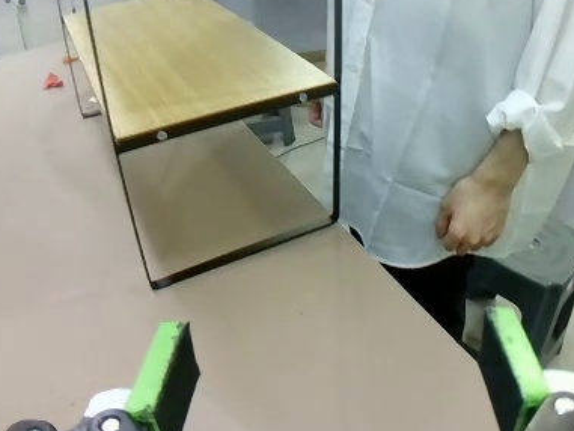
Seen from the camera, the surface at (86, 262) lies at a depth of 53.5 centimeters.
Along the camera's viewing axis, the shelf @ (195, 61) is 52.7 centimeters out.
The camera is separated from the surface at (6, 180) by 65.6 centimeters.
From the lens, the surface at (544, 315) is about 112.1 centimeters away.
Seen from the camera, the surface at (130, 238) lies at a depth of 56.4 centimeters.
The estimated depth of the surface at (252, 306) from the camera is 48.6 centimeters.
